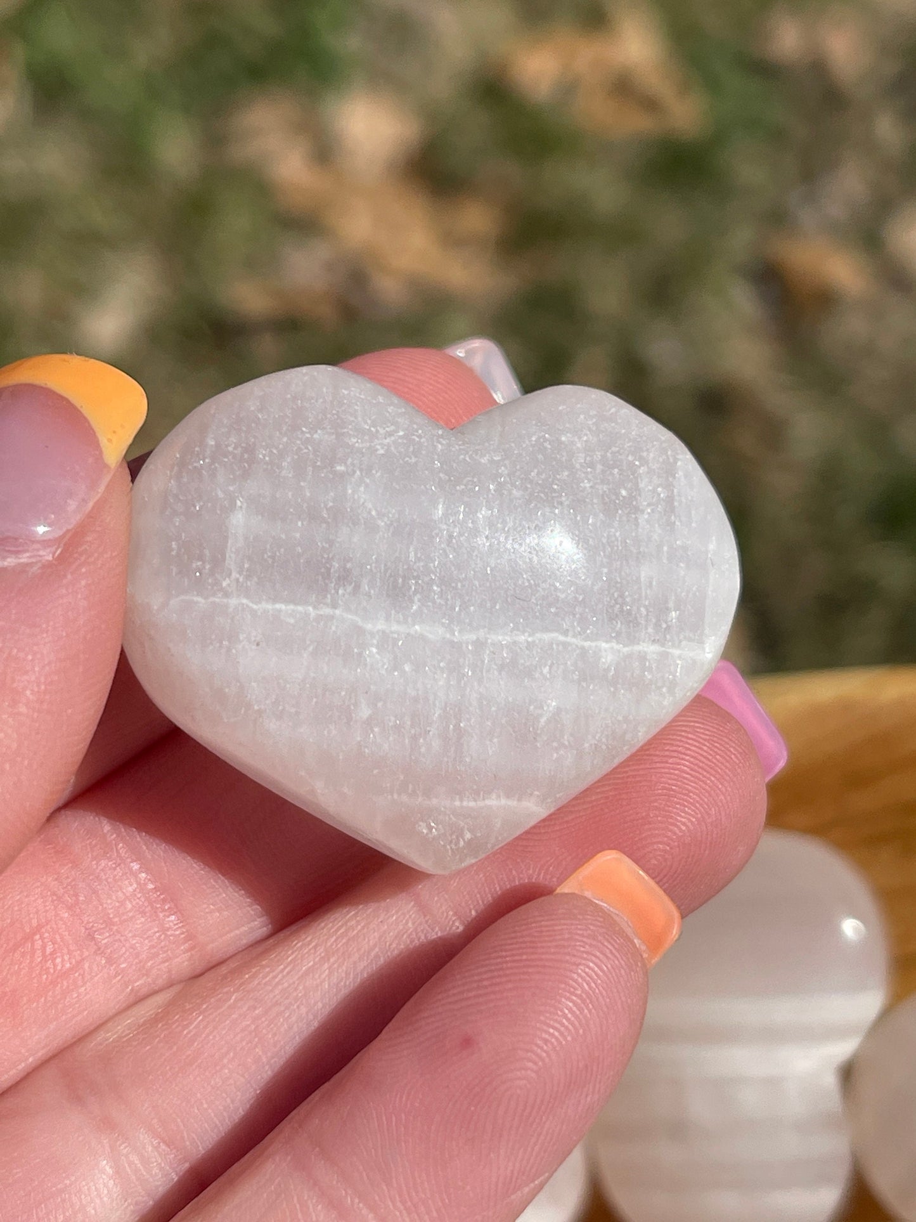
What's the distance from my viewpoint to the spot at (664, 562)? 5.6in
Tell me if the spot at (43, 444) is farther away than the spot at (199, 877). no
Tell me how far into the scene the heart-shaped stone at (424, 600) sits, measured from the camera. 5.5in
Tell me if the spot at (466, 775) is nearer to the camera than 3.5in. no
